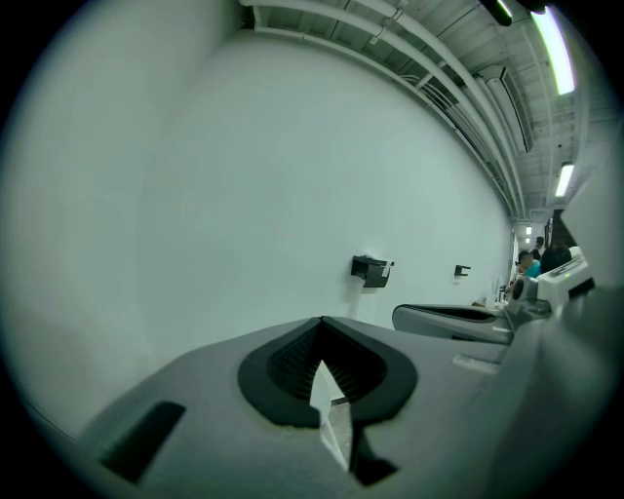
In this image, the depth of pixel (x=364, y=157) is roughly 66.8 cm.
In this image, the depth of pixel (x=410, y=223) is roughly 79.0 cm.
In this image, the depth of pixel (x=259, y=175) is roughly 54.5 cm.
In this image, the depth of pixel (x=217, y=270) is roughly 53.3 cm.
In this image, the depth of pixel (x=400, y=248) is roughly 77.6 cm.
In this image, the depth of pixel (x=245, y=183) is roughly 53.3 cm.
